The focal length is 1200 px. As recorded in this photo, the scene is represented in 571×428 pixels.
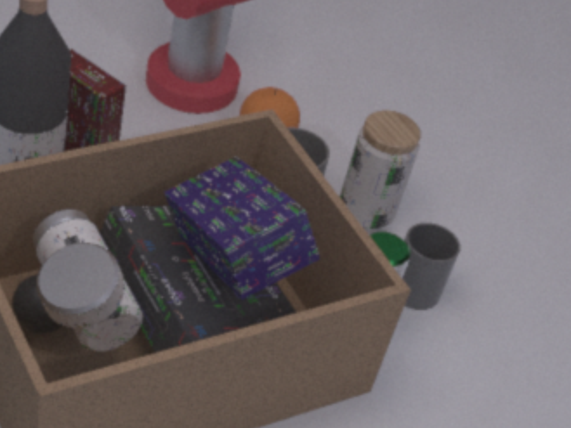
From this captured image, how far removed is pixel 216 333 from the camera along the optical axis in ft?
4.085

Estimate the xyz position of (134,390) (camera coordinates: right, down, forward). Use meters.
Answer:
(-0.141, 0.166, 1.116)

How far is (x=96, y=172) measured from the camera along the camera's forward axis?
131.8 cm

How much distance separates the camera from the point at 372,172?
1.475 meters

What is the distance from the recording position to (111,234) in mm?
1338

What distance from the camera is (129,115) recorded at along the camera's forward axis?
5.307 feet

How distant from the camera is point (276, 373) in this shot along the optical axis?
48.07 inches

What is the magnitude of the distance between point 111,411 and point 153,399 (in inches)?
1.72

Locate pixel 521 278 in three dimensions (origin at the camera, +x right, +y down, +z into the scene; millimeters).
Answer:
(294, 81, 1530)

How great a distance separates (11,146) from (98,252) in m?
0.215

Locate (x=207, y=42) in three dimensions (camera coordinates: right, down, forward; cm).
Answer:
(-10.4, -22.7, 159.3)

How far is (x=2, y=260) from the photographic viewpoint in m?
1.341

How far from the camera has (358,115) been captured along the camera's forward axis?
1.710 m

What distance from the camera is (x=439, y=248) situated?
4.795 feet
